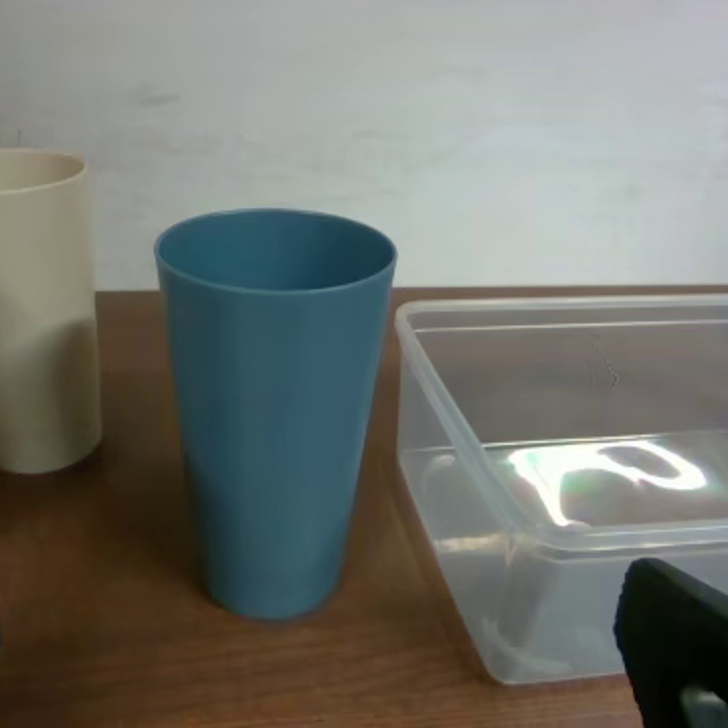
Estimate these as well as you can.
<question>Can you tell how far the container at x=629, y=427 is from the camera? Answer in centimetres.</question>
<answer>About 42.5 cm.</answer>
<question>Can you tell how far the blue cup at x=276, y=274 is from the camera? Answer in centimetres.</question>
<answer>About 29.0 cm.</answer>
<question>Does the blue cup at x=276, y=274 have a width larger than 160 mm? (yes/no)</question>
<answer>No.</answer>
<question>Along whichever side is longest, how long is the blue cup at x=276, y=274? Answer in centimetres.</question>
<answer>I'd put the blue cup at x=276, y=274 at 17.9 cm.</answer>
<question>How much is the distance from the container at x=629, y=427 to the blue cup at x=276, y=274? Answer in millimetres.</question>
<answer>About 273 mm, straight-line.</answer>
